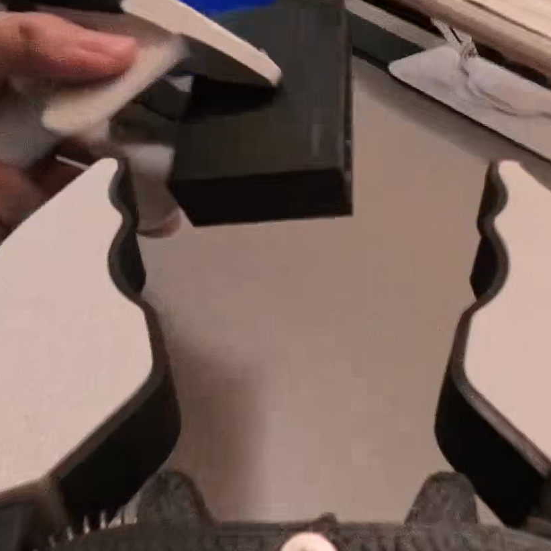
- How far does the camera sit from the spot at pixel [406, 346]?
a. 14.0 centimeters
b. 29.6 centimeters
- b.
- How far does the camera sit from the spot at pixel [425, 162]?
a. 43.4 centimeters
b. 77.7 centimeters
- a.
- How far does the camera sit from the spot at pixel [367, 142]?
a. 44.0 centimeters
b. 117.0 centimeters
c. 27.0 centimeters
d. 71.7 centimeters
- a.
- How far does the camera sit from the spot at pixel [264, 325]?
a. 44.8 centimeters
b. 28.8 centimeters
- b.
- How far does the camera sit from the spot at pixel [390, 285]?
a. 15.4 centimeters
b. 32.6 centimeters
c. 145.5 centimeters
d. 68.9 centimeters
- b.
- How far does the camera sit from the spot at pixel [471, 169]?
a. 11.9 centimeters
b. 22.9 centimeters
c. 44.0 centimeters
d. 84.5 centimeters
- c.
